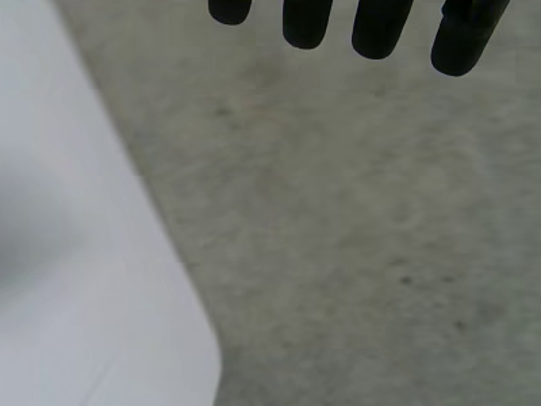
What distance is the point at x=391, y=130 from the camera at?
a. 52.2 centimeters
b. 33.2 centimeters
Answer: a. 52.2 centimeters
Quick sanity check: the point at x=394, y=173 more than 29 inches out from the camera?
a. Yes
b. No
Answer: b. No
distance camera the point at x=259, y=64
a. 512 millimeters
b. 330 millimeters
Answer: a. 512 millimeters
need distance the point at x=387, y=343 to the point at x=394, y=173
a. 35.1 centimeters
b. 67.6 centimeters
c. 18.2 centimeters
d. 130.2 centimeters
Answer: c. 18.2 centimeters
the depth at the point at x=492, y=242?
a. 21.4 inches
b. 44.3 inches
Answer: a. 21.4 inches
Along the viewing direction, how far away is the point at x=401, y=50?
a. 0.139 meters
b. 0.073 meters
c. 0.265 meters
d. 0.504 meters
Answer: d. 0.504 meters
